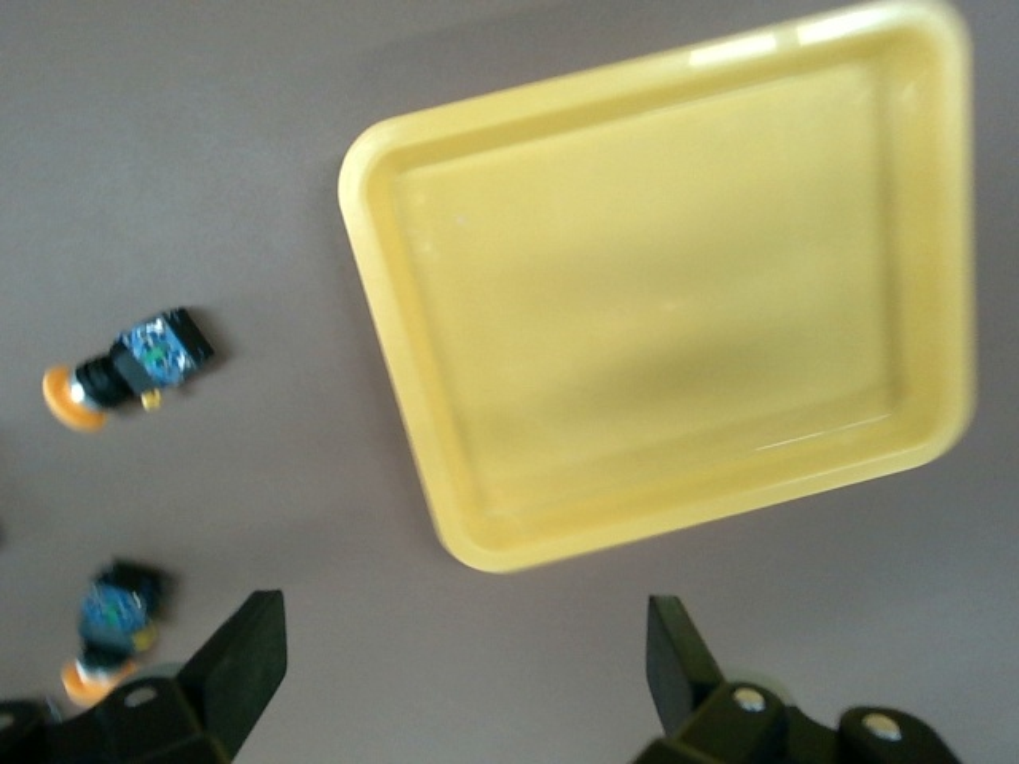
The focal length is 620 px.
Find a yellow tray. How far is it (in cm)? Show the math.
Pixel: (666, 279)
Opposite edges: (388, 360), (968, 215)
Span in pixels = sqrt((968 - 388)^2 + (360 - 215)^2) = 598 px
Physical span: about 33.3 cm
Distance from the camera = focal length * physical span / span in pixels = 620 * 33.3 / 598 = 34.5 cm
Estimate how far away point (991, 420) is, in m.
0.409
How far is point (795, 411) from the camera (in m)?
0.395
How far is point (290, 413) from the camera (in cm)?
37.0
